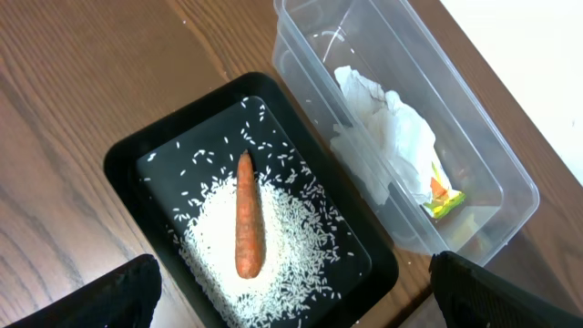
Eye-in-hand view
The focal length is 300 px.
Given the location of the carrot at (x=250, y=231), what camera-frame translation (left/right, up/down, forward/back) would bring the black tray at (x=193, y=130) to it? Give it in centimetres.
6.7 to the right, 10.3 down, 3.2 back
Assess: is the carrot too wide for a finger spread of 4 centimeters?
No
